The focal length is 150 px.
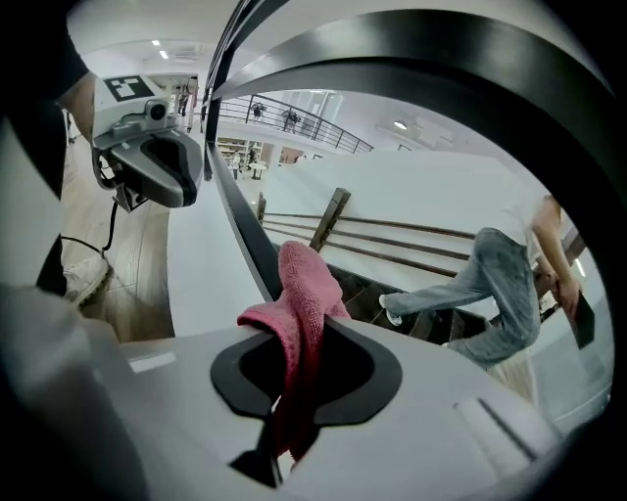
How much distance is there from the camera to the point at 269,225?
3.234m

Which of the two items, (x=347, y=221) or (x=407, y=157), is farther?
(x=347, y=221)

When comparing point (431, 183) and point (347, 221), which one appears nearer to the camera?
point (431, 183)

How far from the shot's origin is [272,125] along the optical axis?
3406 millimetres

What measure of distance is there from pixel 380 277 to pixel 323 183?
1.306m

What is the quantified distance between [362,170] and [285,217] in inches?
67.35

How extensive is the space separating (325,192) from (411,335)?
169.5 centimetres

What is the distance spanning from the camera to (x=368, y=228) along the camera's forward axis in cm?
144.5

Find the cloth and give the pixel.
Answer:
(301, 294)

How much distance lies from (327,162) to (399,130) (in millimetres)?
6205

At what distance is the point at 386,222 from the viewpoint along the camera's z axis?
4.162 feet

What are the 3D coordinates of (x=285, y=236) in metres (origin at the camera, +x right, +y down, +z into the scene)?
(-0.498, -0.169, 2.714)

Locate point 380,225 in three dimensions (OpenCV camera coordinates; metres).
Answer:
(0.654, -0.190, 1.332)

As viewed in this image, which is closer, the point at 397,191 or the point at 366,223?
the point at 397,191

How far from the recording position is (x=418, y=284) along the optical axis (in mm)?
1105

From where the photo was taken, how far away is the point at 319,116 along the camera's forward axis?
167.18 inches

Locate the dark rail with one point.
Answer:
[244, 220]

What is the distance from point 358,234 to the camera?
156.6 centimetres

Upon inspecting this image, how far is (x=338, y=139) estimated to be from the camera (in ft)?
16.176
